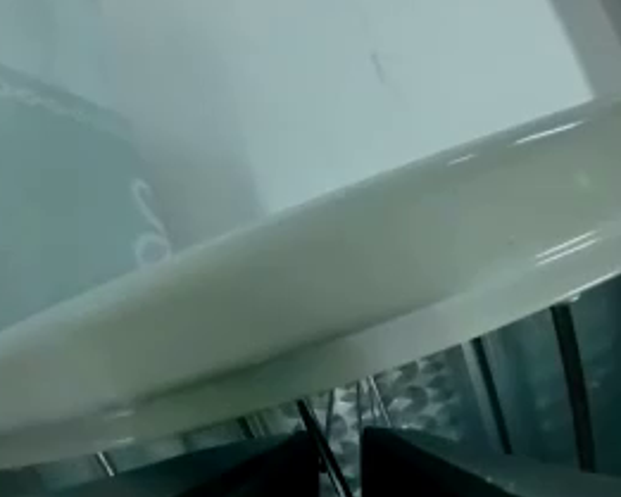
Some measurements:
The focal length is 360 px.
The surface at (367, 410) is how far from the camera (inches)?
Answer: ~12 in
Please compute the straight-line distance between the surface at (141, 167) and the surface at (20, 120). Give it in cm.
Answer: ~15 cm
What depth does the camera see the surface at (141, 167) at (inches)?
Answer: ~14 in
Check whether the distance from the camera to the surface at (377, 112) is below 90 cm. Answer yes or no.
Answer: yes
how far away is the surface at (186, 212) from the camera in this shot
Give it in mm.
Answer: ~448 mm
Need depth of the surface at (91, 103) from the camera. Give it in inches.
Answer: ~11 in
